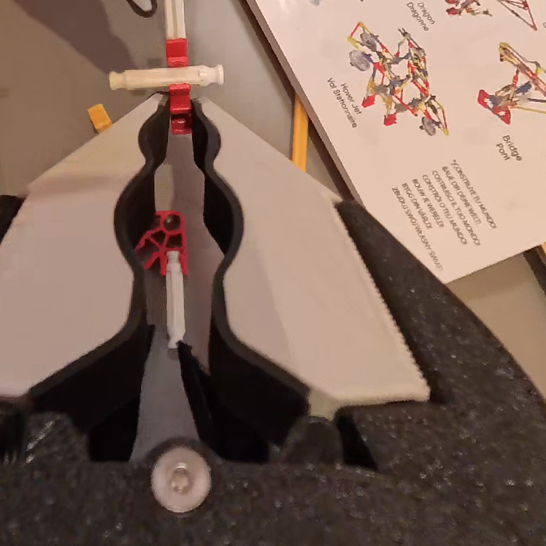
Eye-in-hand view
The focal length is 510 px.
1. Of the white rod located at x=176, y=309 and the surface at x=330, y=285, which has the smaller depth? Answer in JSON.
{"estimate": "surface at x=330, y=285"}
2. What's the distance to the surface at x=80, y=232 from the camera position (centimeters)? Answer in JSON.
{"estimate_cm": 8.3}
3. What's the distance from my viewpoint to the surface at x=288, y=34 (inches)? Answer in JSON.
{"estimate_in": 7.4}
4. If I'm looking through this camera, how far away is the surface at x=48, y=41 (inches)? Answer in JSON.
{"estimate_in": 7.5}
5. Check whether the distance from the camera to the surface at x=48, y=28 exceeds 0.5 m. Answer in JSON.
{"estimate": false}
